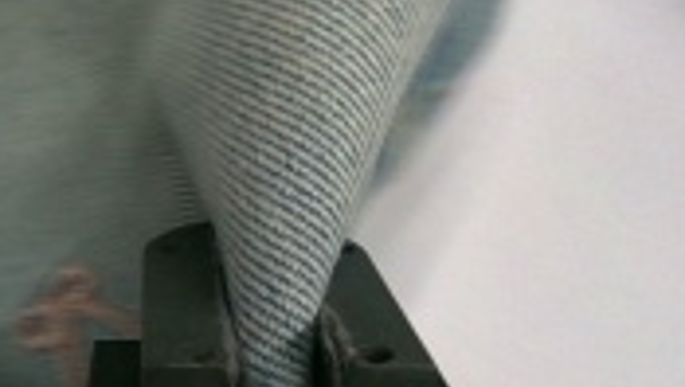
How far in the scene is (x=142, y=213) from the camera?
0.122 metres

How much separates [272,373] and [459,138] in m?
0.142

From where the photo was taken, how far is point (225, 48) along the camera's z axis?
9.4 cm

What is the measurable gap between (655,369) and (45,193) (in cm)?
14.9

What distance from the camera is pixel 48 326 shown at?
10.4cm

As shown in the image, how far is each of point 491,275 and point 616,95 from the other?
9.3 cm

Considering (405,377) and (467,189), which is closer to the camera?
(405,377)

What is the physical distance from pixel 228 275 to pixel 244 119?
17 millimetres

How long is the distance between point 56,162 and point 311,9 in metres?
0.055

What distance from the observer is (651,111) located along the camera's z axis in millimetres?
271

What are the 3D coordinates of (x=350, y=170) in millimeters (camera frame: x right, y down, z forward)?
(0, -2, 94)

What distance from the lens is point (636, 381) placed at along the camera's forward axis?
7.99 inches

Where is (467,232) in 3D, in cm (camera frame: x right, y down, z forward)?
(2.7, 0.9, 20.2)

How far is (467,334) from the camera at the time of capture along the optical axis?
0.607 ft

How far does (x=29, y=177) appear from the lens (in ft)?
0.401

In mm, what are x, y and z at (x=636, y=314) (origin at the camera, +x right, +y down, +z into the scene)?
(67, 29, 216)

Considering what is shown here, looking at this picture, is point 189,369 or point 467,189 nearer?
point 189,369

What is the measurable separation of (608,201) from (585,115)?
29 millimetres

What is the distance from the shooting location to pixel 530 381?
186 mm

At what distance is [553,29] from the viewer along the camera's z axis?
10.67 inches
